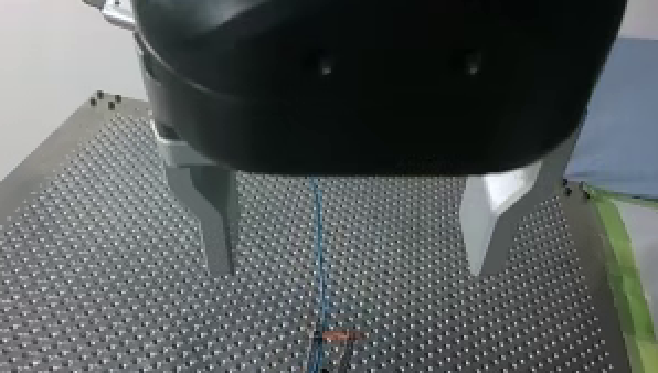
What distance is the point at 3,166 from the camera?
5.934 feet

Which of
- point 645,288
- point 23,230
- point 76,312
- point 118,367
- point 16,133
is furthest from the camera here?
point 16,133

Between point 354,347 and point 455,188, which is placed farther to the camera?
point 455,188

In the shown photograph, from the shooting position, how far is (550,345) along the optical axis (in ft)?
2.482

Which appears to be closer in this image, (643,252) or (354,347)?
(354,347)

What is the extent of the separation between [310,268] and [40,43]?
1118 mm

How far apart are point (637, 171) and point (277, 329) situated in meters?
0.725

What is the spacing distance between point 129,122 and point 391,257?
48.2 cm

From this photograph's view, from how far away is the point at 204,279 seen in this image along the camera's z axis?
0.759 metres

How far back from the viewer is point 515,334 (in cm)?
76.2

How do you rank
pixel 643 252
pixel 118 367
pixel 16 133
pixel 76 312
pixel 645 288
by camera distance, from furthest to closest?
pixel 16 133 → pixel 643 252 → pixel 645 288 → pixel 76 312 → pixel 118 367

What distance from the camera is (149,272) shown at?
75.5 cm

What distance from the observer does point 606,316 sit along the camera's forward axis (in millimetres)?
814

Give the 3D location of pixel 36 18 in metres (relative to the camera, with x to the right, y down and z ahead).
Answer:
(-0.678, -0.388, 1.564)

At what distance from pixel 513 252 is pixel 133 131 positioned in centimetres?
58.8

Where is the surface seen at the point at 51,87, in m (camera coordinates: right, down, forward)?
(-0.686, -0.245, 1.658)

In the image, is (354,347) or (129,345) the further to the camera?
(354,347)

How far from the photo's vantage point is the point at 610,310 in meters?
0.827

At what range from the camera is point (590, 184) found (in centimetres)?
111.0

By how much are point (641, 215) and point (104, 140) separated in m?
0.820

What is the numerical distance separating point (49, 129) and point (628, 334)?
4.780 feet

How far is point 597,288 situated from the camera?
2.826ft

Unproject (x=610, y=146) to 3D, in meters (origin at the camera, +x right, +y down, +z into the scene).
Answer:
(0.474, -0.066, 1.162)
